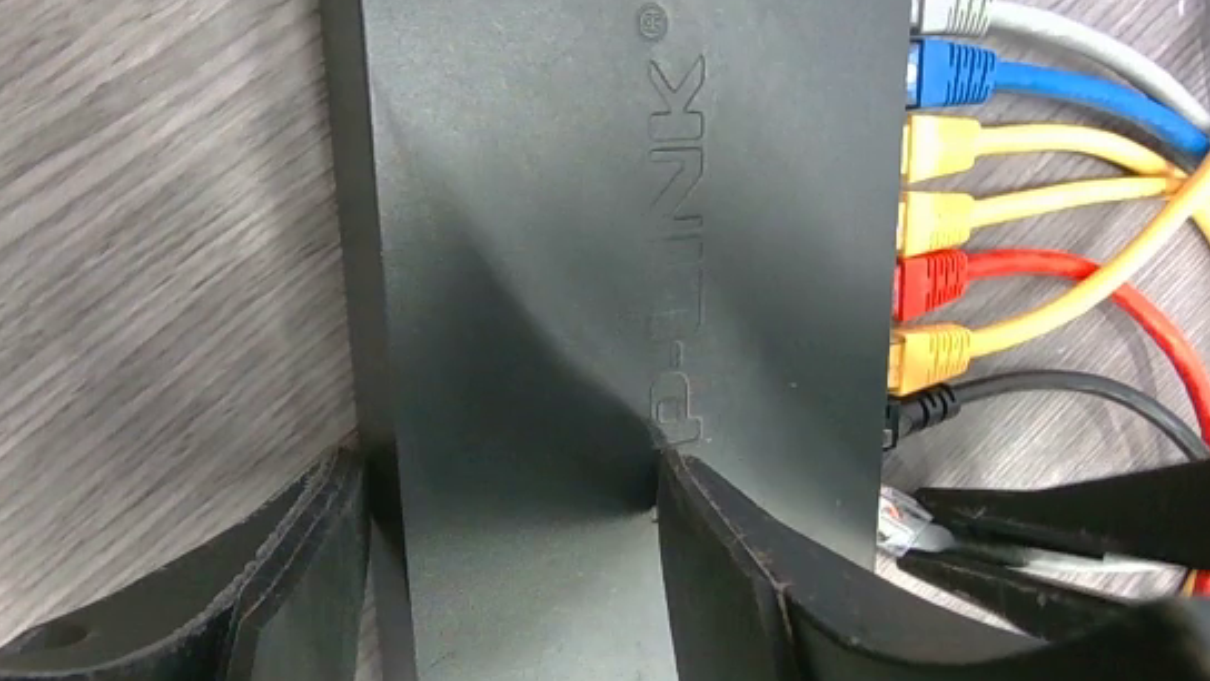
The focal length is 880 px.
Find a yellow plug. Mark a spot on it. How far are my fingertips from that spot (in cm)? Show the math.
Where the fingertips would meet: pixel (516, 468), depth: about 14.9 cm
Yellow plug: pixel (926, 354), depth: about 18.3 cm
Forward = object depth - fingertip depth = 18.3 - 14.9 = 3.4 cm
Right of the fingertips: about 8.6 cm
Down from the fingertips: about -1.9 cm
Total distance = sqrt(forward^2 + right^2 + down^2) = sqrt(3.4^2 + 8.6^2 + (-1.9)^2) = 9.4 cm
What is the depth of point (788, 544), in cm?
9.8
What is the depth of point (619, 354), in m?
0.14
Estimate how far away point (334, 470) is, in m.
0.13
